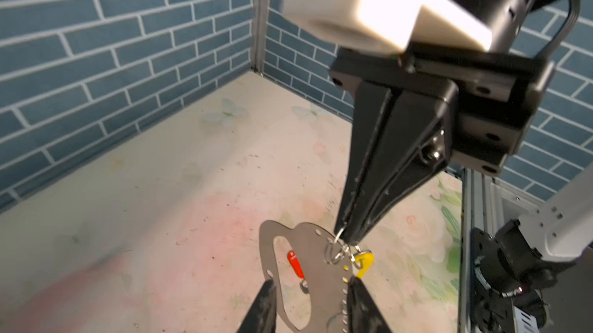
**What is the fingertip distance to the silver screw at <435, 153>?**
8.9 cm.

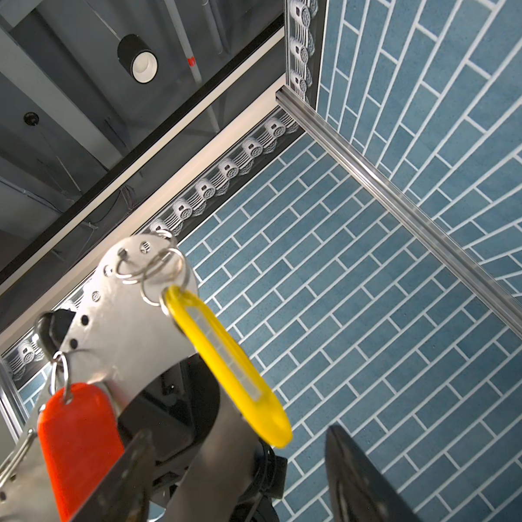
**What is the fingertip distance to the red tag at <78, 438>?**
4.9 cm.

